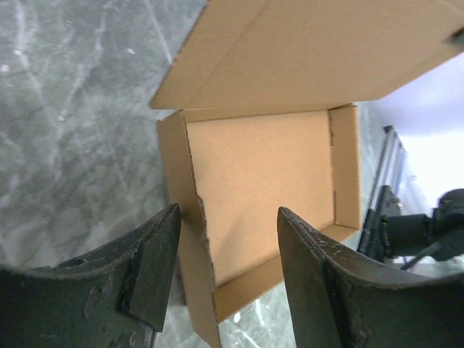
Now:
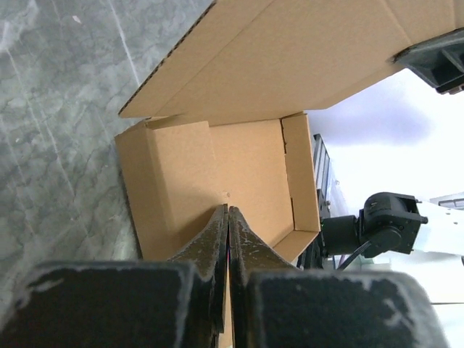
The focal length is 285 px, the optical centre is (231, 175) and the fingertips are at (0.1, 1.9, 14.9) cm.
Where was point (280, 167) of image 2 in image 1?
[323, 160]
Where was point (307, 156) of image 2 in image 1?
[354, 149]
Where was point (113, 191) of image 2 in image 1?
[159, 189]
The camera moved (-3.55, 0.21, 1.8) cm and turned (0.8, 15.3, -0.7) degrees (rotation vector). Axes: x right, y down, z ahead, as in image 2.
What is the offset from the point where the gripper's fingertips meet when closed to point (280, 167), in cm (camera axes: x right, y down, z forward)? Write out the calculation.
Match in image 1: (323, 160)
Lens distortion: small
Without the rotation = (323, 160) rotated by (-0.8, -15.3, 0.7) degrees = (244, 165)
Disparity in x = 244 - 280 = -36 px
Pixels from centre = 244 - 231 = 13 px
Depth = (focal length · move right - pixels from centre · move ahead) / disparity = (285 · (-3.55) - 13 · 1.8) / (-36) = (-1011.75 - 23.4) / (-36) = -1035.15 / (-36) = 28.8 cm
Right of the camera = (x - centre x) · depth / focal length = (280 - 231) · 28.8 / 285 = 5.0 cm
Down from the camera = (y - centre y) · depth / focal length = (167 - 175) · 28.8 / 285 = -0.8 cm
From the fingertips = (right, down, depth) - fingertips = (5.0, -0.8, 28.8) - (0.1, 1.9, 14.9) = (4.9, -2.7, 13.9) cm
If I closed now, would that point be between the fingertips? no
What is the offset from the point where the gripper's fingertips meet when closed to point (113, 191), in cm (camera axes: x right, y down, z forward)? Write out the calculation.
Match in image 1: (159, 189)
Lens distortion: small
Without the rotation = (159, 189) rotated by (-0.8, -15.3, 0.7) degrees = (70, 193)
Disparity in x = 70 - 113 = -43 px
Pixels from centre = 70 - 231 = -161 px
Depth = (focal length · move right - pixels from centre · move ahead) / disparity = (285 · (-3.55) - (-161) · 1.8) / (-43) = (-1011.75 - (-289.8)) / (-43) = -721.95 / (-43) = 16.8 cm
Right of the camera = (x - centre x) · depth / focal length = (113 - 231) · 16.8 / 285 = -7.0 cm
Down from the camera = (y - centre y) · depth / focal length = (191 - 175) · 16.8 / 285 = 0.9 cm
From the fingertips = (right, down, depth) - fingertips = (-7.0, 0.9, 16.8) - (0.1, 1.9, 14.9) = (-7.1, -1.0, 1.9) cm
If I closed now, would that point be between the fingertips? no
